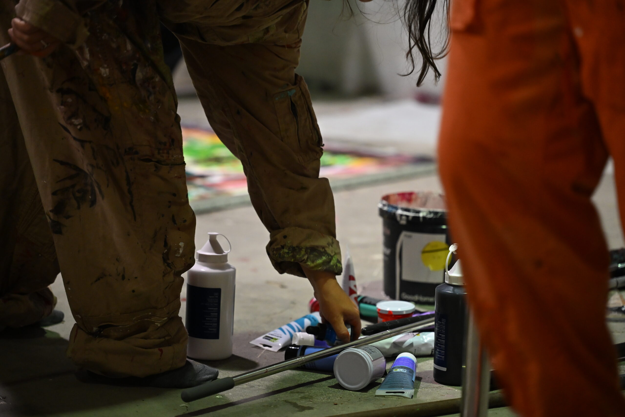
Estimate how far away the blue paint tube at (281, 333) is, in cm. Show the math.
Opposite edges: (252, 344), (319, 313)
True size ≈ 14.0 cm
Size in pixels = √((319 - 252)² + (344 - 313)²) = 74 px
Focal length ≈ 1820 px
Distance from the camera = focal length · true size / size in pixels = 1820 · 14.0 / 74 = 344.3 cm
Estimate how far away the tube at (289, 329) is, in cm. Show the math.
Opposite edges: (251, 343), (319, 312)
True size ≈ 14.2 cm
Size in pixels = √((319 - 251)² + (343 - 312)²) = 75 px
Distance from the camera = focal length · true size / size in pixels = 1820 · 14.2 / 75 = 344.6 cm
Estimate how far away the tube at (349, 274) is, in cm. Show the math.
Opposite edges: (348, 248), (357, 308)
True size ≈ 11.8 cm
Size in pixels = √((357 - 348)² + (308 - 248)²) = 61 px
Distance from the camera = focal length · true size / size in pixels = 1820 · 11.8 / 61 = 352.1 cm
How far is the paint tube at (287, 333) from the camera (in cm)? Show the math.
Opposite edges: (250, 343), (318, 311)
True size ≈ 14.3 cm
Size in pixels = √((318 - 250)² + (343 - 311)²) = 75 px
Distance from the camera = focal length · true size / size in pixels = 1820 · 14.3 / 75 = 347.0 cm
